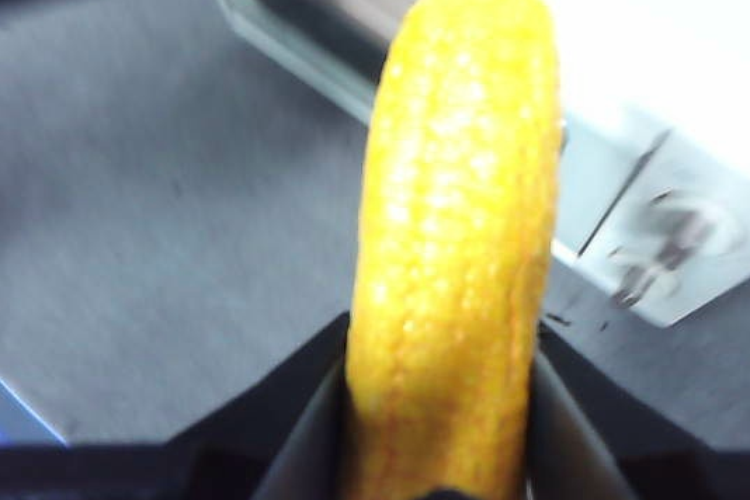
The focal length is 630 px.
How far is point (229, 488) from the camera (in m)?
0.065
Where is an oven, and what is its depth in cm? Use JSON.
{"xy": [679, 40], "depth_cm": 24.2}
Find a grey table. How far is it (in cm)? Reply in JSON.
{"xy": [146, 209], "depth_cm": 43.3}
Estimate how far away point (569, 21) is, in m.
0.246
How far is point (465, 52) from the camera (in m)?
0.094
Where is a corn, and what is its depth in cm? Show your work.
Location: (454, 236)
Edge pixels: (358, 245), (548, 263)
Size in the image = √((548 − 358)² + (263 − 245)²) = 191 px
Real size ≈ 3.0 cm
Depth = focal length × real size / size in the image = 630 × 3.0 / 191 = 9.9 cm
